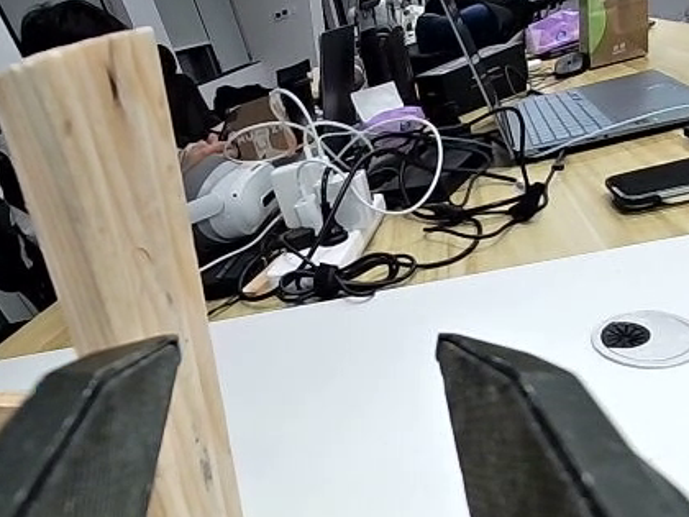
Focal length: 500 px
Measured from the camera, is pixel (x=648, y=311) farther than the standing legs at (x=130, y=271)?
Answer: yep
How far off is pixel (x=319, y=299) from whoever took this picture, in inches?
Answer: Around 20.1 inches.
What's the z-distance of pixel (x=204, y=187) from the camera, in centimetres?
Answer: Roughly 66.1 centimetres from the viewpoint.
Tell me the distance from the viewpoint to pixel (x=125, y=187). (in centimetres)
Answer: Approximately 11.9 centimetres.
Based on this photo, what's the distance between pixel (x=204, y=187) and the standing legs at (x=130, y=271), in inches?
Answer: ~22.1 inches
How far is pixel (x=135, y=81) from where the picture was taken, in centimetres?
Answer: It's roughly 12.1 centimetres from the lens.
